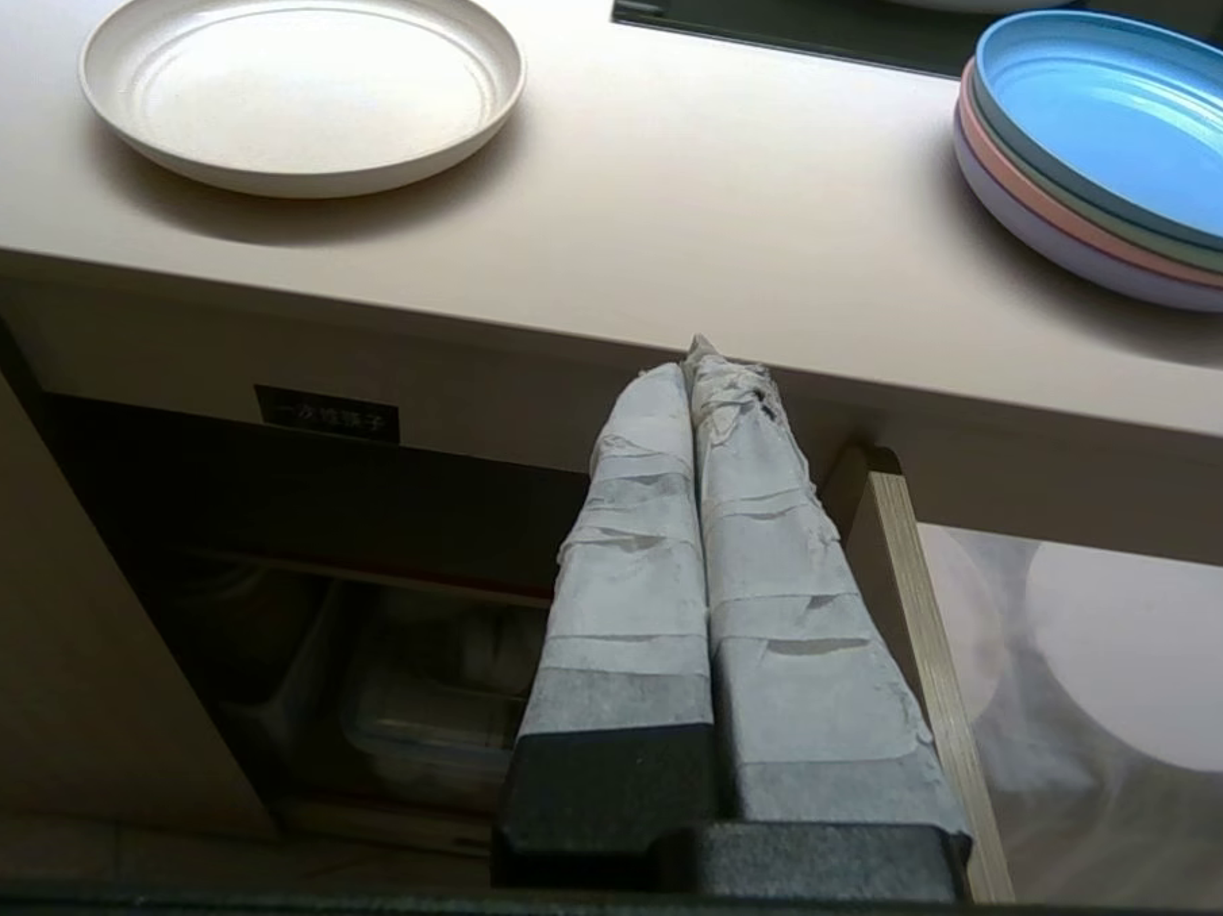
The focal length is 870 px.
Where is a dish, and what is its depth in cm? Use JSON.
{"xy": [300, 70], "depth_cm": 42.9}
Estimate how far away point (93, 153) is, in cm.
37.5
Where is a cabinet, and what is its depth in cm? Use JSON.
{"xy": [316, 566], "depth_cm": 72.3}
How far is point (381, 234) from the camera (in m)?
0.365
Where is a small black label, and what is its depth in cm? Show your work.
Location: (327, 414)
Edge pixels: (258, 405), (398, 427)
Size in pixels = √((398 - 258)² + (427 - 405)²) = 142 px
Real size ≈ 6.8 cm
Distance = focal length · real size / size in pixels = 870 · 6.8 / 142 = 41.7 cm
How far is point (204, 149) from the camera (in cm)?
38.1
